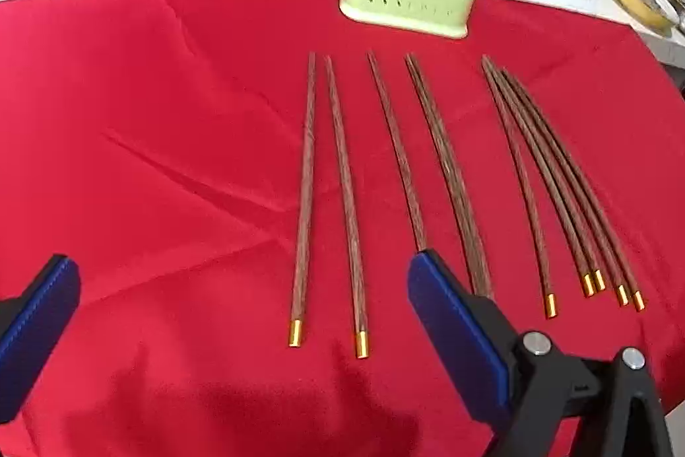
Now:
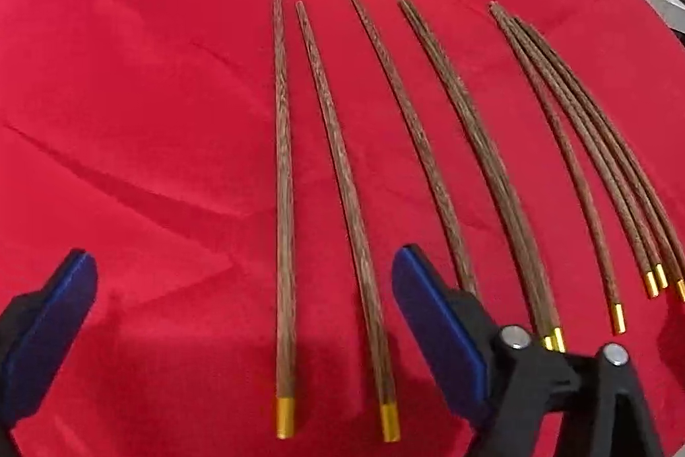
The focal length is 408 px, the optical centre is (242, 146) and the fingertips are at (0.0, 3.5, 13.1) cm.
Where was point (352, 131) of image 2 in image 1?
[357, 158]
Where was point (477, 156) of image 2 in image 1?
[445, 179]
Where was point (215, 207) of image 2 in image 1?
[262, 203]
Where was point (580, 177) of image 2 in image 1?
[530, 199]
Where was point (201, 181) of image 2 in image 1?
[254, 186]
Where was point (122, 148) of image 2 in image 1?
[199, 161]
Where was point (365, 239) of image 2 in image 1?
[356, 230]
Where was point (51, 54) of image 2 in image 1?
[139, 86]
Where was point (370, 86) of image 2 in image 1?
[376, 125]
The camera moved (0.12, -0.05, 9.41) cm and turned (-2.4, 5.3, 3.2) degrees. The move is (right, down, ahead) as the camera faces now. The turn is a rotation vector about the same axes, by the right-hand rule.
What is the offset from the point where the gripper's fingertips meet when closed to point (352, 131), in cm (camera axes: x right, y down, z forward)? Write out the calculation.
In image 1: (357, 158)
Lens distortion: too large to triangulate
Estimated depth: about 19.8 cm
Right of the camera: about 5.5 cm
Down from the camera: about -0.8 cm
From the fingertips = (right, down, depth) - fingertips = (5.5, -0.8, 19.8) - (0.0, 3.5, 13.1) = (5.5, -4.3, 6.7) cm
Would closing now pinch that exact spot? no
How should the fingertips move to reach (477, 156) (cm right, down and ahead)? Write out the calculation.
In image 1: (445, 179)
Lens distortion: large, but it has little effect on this depth
Corrected for the turn = (445, 179) rotated by (2.4, -5.3, -3.2) degrees = (401, 151)
Disparity in x = 401 - 477 = -76 px
Pixels from centre = 401 - 242 = 159 px
Depth = (focal length * move right - pixels from centre * move ahead) / disparity = (408 * 0.12 - 159 * 9.41) / (-76) = (48.96 - 1496.19) / (-76) = -1447.23 / (-76) = 19.0 cm
Right of the camera: about 12.4 cm
Down from the camera: about 0.5 cm
From the fingertips = (right, down, depth) - fingertips = (12.4, 0.5, 19.0) - (0.0, 3.5, 13.1) = (12.4, -3.0, 5.9) cm
Would closing now pinch that exact spot? no
